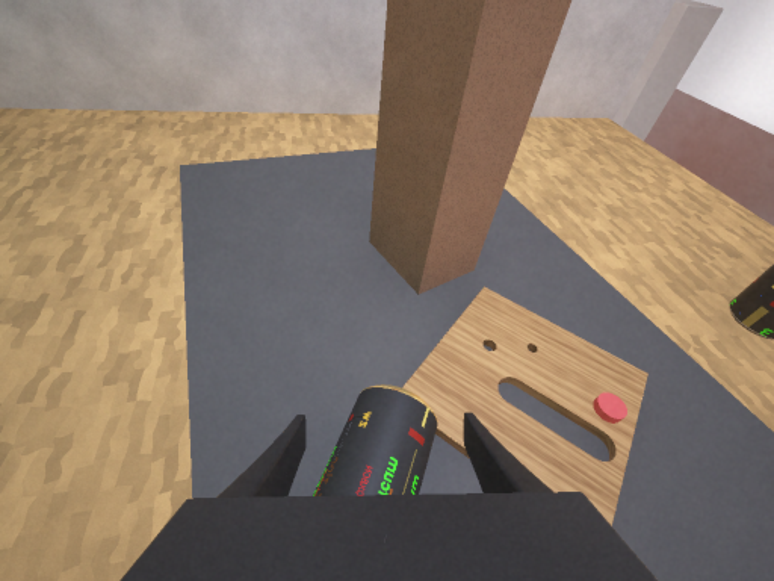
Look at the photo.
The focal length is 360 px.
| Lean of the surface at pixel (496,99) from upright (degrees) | 0 |
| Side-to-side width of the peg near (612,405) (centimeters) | 2.0 |
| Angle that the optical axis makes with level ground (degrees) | 46 |
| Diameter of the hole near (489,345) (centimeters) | 1.2 |
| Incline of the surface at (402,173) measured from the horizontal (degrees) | 90 |
